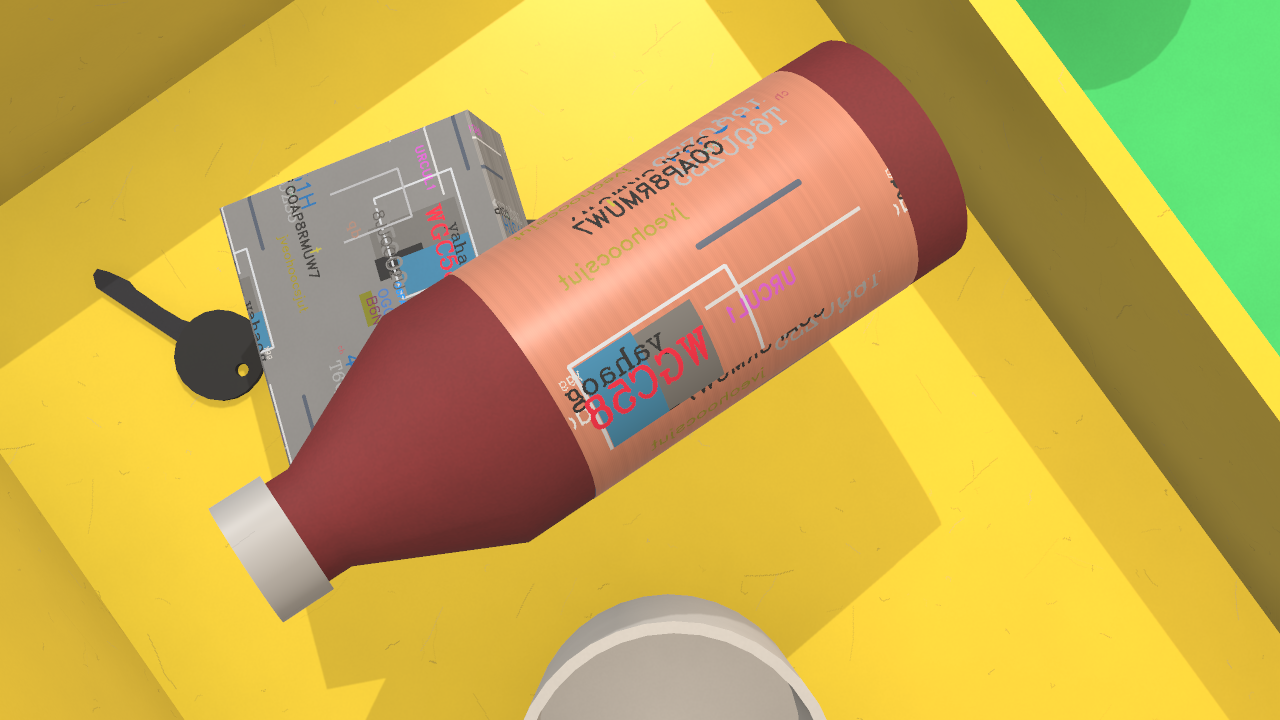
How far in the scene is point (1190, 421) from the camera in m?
0.444

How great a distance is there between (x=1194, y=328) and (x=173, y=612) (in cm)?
30.3

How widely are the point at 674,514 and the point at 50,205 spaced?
21.2cm

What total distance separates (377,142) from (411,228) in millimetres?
90

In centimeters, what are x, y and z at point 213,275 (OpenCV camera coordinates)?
(-13.0, -2.6, 50.4)

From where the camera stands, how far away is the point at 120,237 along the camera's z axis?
50.4 cm

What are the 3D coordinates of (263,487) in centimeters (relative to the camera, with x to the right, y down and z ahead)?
(-8.2, 2.8, 35.9)

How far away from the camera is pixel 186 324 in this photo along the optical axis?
50.0 cm

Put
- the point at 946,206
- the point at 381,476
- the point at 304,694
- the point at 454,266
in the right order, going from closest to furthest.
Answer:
the point at 381,476, the point at 946,206, the point at 454,266, the point at 304,694

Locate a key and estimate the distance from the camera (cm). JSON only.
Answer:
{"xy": [198, 342], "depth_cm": 49.9}

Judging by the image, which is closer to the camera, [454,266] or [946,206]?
[946,206]

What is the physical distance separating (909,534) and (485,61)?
0.634ft

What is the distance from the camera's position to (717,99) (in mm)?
507

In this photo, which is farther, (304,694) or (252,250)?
(304,694)

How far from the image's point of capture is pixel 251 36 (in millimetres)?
508

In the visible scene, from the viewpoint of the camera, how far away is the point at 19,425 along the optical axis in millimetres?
501

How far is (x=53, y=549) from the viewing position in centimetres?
48.9

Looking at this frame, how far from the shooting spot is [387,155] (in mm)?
430
